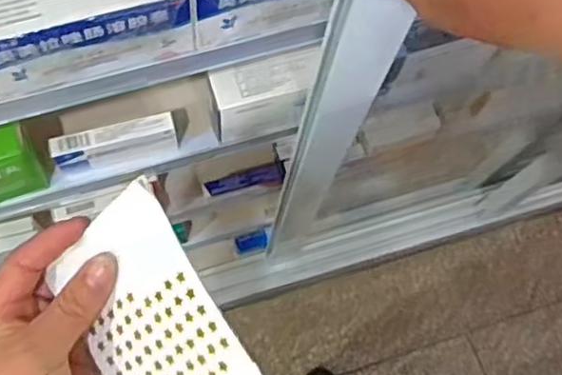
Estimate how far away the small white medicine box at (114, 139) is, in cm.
69.5
